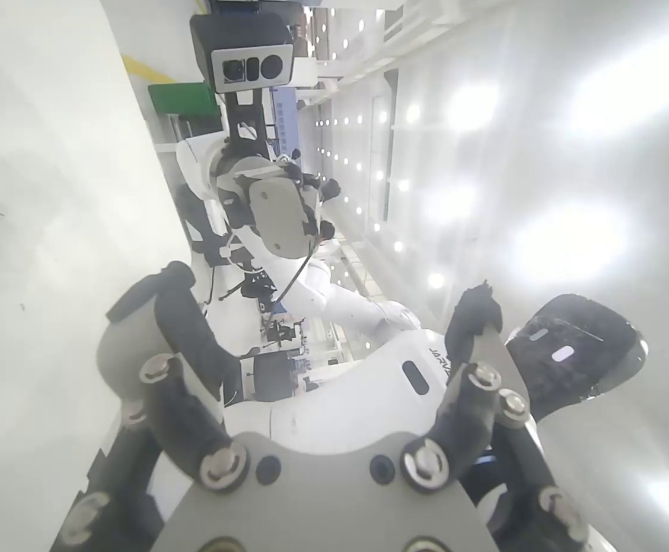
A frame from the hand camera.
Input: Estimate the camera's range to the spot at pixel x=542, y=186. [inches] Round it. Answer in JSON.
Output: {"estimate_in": 149}
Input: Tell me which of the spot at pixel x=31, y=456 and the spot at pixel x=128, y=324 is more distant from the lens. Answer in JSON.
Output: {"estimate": "spot at pixel x=31, y=456"}
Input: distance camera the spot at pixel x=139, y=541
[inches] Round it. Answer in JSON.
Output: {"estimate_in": 2}
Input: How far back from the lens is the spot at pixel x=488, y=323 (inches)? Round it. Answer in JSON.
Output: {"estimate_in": 4}
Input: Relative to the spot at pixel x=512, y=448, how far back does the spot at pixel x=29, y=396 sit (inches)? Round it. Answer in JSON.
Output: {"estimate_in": 8}
